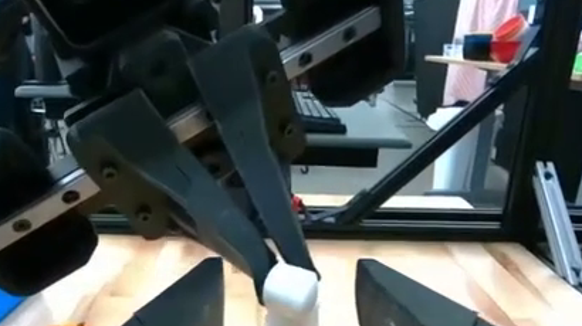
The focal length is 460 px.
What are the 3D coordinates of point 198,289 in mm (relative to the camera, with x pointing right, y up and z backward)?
(-17, -24, -84)

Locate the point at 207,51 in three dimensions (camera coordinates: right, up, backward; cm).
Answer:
(-2.6, 3.5, -14.5)

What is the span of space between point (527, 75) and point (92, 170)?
1.787 ft

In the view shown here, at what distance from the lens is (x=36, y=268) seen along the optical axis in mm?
167

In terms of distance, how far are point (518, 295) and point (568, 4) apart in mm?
319

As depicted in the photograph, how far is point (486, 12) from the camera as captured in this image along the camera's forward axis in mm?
4081

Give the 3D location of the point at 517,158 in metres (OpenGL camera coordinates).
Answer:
(0.275, 0.005, -0.588)

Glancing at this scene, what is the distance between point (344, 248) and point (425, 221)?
0.121 metres

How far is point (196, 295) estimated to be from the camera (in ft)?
0.266

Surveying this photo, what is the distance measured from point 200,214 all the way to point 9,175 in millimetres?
70

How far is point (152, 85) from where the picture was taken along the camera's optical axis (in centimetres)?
15.8

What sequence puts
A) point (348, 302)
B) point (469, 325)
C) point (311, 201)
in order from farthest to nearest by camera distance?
1. point (311, 201)
2. point (348, 302)
3. point (469, 325)

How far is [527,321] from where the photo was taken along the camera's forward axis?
42.8 centimetres

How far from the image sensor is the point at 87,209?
0.539 ft

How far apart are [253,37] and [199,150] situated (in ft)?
0.161

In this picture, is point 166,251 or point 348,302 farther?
point 166,251

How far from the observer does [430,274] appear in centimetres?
50.9

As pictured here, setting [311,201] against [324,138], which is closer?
[311,201]

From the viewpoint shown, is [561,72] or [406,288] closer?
[406,288]

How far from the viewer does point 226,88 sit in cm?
14.4

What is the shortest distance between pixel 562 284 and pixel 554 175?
13.5 cm

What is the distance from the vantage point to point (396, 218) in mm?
631

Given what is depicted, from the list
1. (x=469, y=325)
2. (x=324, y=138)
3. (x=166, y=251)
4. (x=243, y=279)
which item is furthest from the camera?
(x=324, y=138)
